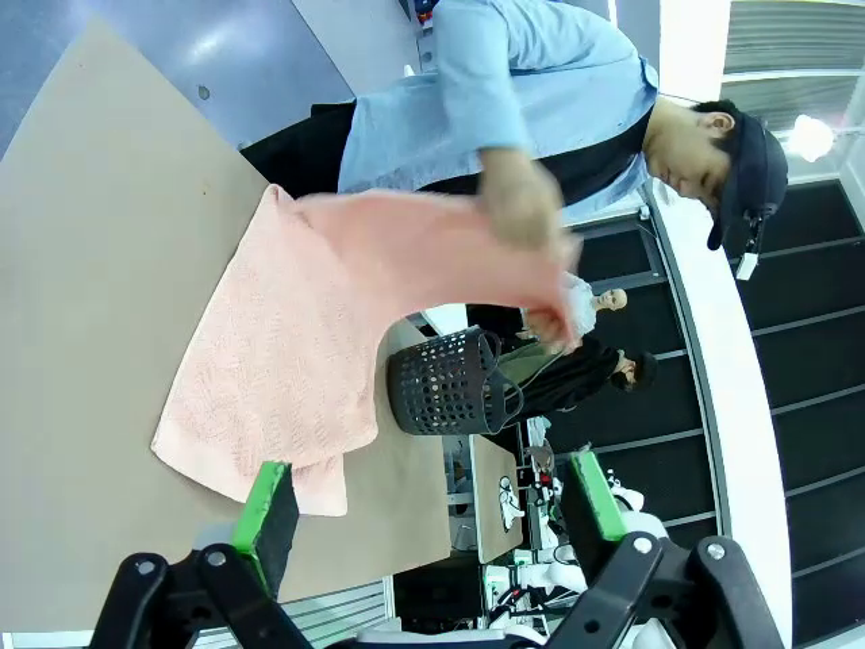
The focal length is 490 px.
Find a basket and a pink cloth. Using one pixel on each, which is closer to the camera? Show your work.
Basket: pixel (449, 388), depth ≈ 94.8 cm
Pink cloth: pixel (275, 379), depth ≈ 63.4 cm
Comparison: 63.4 < 94.8
Closer to the camera: pink cloth
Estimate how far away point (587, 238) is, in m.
5.676
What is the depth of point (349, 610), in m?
0.931
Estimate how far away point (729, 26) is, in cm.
297.3
